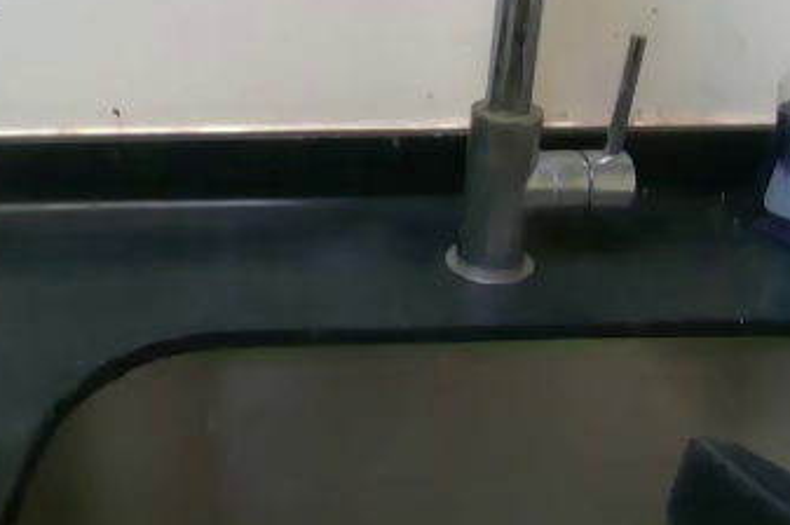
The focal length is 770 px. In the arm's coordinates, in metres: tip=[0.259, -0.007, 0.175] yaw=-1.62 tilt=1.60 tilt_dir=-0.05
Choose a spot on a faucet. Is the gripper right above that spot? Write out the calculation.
Faucet: pixel (514, 41)
Going straight down, the gripper lands: below the picture
Error right in the picture ≈ 0.101 m
Error up in the picture ≈ 0.307 m
Picture right, in the arm's axes = (cos(yaw), sin(yaw)) = (cos(-1.62), sin(-1.62)) = (-0.049, -0.999)
Picture up, in the arm's axes = (-sin(yaw), cos(yaw)) = (0.999, -0.049)
Move = error right * picture right + error up * picture up = 0.101 * (-0.049, -0.999) + 0.307 * (0.999, -0.049) = (0.302, -0.116) m
New position = tip + move = (0.259, -0.007) + (0.302, -0.116) = (0.561, -0.123) m
Distance to move = sqrt(0.302^2 + (-0.116)^2) = 0.324 m
Lined up (within 0.02 m)? 0.324 >= 0.02, so no
